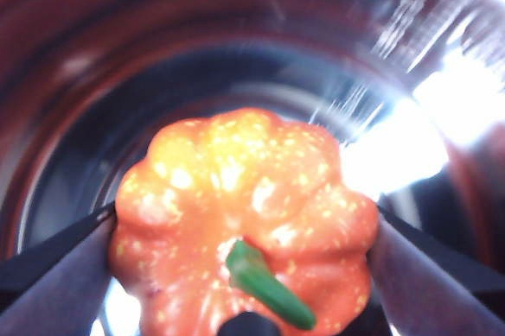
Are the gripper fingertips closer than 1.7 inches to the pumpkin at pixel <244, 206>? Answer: Yes.
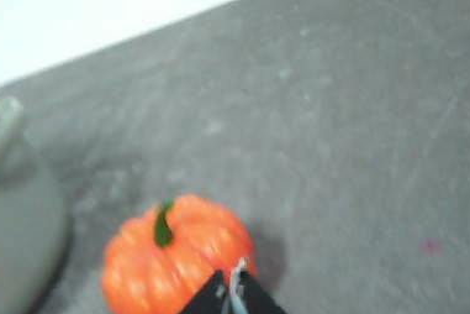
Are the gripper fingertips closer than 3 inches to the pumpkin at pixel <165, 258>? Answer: No.
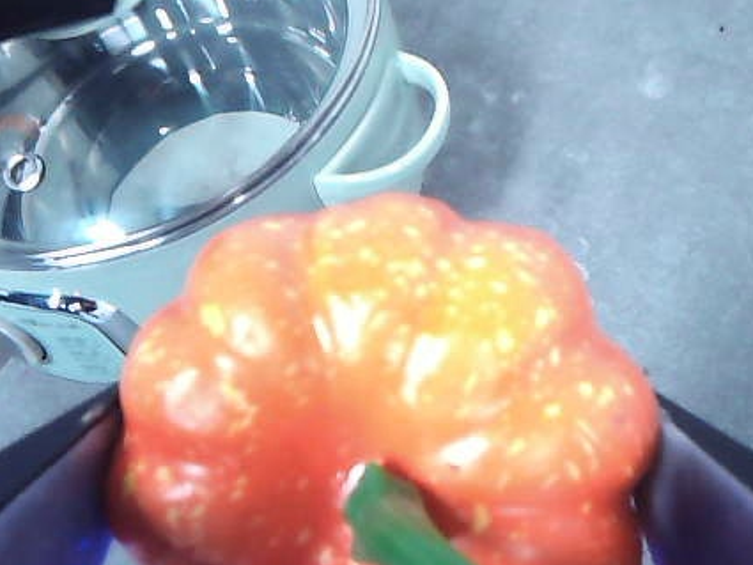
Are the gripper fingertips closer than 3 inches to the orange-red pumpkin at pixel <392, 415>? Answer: Yes.
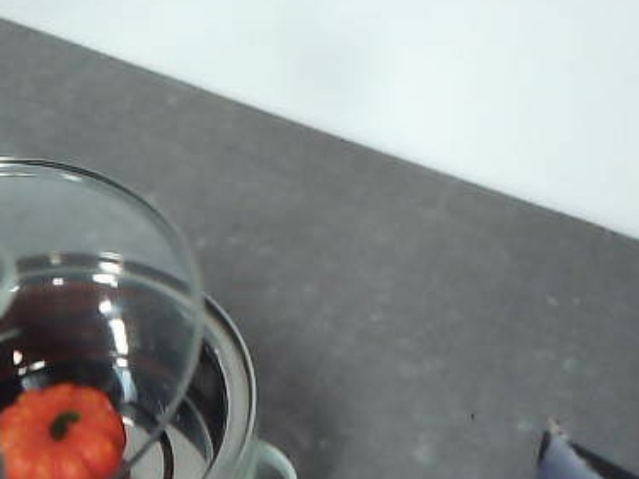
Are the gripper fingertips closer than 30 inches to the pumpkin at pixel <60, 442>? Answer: Yes.
